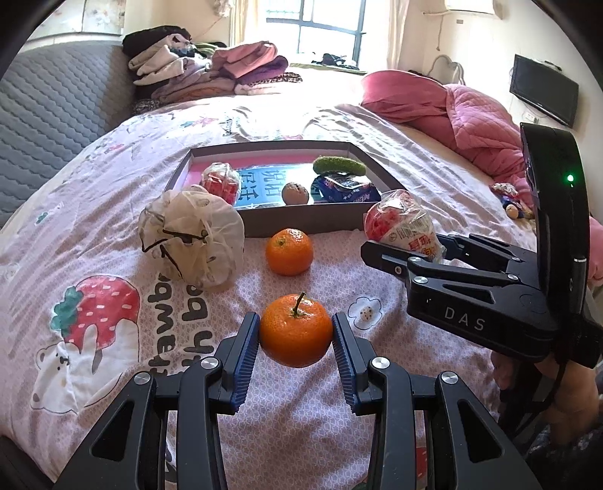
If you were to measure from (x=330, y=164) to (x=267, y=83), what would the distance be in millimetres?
1086

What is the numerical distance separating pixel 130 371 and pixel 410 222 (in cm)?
22.4

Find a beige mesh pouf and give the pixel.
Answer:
(192, 238)

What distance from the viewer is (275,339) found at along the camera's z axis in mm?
104

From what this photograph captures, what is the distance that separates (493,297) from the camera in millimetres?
76

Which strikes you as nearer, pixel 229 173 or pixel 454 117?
pixel 229 173

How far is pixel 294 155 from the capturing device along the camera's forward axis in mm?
392

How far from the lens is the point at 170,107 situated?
718 millimetres

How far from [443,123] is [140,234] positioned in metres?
0.930

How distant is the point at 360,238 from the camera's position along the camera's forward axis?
0.783ft

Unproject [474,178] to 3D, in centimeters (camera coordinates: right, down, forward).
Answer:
(47.4, -21.6, 46.6)

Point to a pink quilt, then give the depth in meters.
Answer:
(452,109), 0.591 meters

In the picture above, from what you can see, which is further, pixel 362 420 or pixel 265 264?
pixel 265 264

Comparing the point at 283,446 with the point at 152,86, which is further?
the point at 152,86

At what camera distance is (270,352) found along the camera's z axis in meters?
0.107

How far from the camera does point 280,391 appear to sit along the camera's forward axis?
0.438ft

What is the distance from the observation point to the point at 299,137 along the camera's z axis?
0.483m

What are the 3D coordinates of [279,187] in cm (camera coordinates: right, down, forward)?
(-2.5, -9.6, 30.4)

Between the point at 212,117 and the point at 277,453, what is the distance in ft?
2.459

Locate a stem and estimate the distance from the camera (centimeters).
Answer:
(296, 308), 10.9 centimeters
